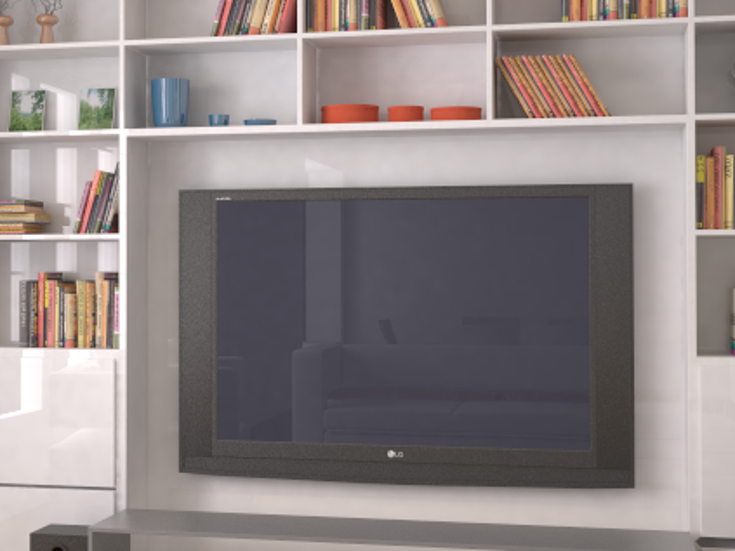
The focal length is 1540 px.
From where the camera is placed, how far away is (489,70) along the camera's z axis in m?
5.43

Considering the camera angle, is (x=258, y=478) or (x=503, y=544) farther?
(x=258, y=478)

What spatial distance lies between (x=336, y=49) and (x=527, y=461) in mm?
1665

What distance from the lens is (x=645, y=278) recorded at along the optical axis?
5630 mm

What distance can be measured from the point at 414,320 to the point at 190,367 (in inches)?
34.0

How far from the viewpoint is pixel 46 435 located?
5.65 meters

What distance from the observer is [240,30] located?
5.63 m

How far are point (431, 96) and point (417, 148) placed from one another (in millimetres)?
199

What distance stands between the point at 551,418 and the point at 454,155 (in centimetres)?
101

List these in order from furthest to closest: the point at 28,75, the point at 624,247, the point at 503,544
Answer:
the point at 28,75, the point at 624,247, the point at 503,544

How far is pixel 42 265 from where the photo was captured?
19.6ft

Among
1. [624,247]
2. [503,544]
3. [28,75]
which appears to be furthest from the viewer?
[28,75]

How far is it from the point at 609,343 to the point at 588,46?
3.51 ft

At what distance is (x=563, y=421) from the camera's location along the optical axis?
559cm

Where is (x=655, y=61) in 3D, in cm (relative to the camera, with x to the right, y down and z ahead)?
(102, -76, 562)

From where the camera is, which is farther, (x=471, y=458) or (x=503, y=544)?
(x=471, y=458)

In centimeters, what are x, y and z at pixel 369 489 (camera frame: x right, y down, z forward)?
(0, 79, 577)

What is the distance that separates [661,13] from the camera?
17.7 ft

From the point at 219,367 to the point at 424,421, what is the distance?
2.58ft

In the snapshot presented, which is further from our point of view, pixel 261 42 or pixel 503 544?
pixel 261 42

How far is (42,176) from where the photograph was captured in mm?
5962

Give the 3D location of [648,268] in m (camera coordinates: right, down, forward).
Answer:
(0.99, -0.03, 5.63)

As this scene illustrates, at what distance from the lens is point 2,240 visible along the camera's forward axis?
587cm
